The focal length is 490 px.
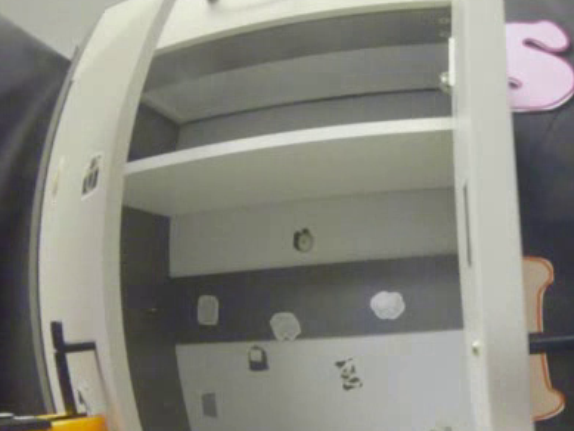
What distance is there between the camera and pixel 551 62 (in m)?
0.69

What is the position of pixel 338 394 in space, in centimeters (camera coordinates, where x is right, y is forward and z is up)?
(6.5, 68.7, -30.9)

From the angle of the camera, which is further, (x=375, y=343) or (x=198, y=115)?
(x=198, y=115)

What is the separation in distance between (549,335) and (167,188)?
24.37 inches

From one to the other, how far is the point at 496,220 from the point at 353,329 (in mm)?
586

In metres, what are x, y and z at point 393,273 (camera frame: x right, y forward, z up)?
(0.159, 0.684, -0.099)

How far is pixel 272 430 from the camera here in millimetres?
718

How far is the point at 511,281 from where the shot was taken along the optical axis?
0.14 metres

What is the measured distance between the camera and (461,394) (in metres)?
0.62

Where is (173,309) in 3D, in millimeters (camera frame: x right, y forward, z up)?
(-208, 803, -164)

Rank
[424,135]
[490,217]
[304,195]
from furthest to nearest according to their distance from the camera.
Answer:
[304,195], [424,135], [490,217]

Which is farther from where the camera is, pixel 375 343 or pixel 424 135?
pixel 375 343

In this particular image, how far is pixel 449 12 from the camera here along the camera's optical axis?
1.562 feet

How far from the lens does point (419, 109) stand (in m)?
0.72

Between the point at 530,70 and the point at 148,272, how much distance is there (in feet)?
2.37

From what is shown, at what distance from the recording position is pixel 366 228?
28.05 inches

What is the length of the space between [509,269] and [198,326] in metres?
0.71

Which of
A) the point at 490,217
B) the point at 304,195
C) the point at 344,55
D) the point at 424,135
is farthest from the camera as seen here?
the point at 304,195

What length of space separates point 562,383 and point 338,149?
1.755 feet

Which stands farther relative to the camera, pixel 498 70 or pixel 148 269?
pixel 148 269

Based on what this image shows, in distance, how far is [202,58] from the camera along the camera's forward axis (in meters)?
0.60

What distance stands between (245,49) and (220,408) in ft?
2.00

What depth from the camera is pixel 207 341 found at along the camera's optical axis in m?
0.78
